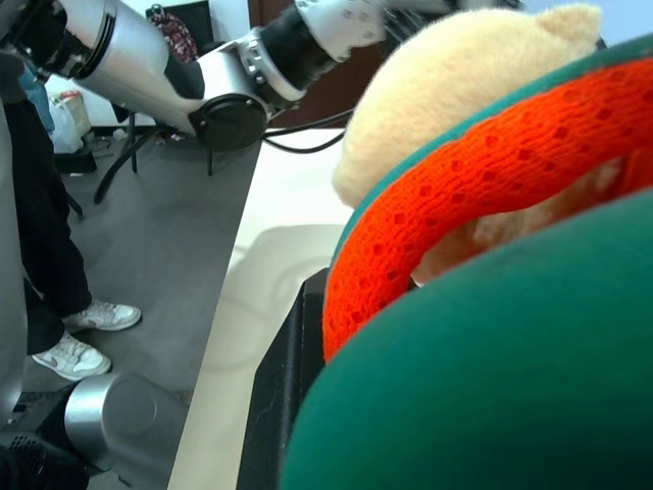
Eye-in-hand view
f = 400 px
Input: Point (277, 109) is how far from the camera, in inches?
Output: 14 inches
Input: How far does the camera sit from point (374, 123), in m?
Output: 0.09 metres
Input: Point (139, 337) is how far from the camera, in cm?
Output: 112 centimetres
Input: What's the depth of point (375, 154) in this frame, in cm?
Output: 9 centimetres
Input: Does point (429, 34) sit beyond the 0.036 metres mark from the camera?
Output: Yep
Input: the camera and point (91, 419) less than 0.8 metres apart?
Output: Yep
